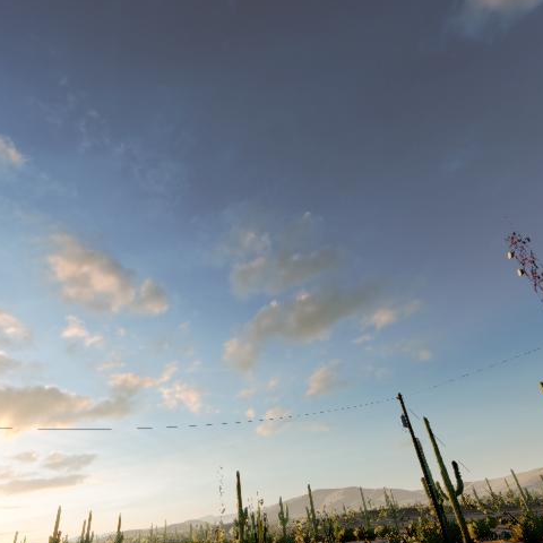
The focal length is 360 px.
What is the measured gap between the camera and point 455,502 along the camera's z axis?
87.3ft

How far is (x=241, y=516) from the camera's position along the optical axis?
5198 cm

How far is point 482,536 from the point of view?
1083 inches

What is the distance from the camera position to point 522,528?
1993cm
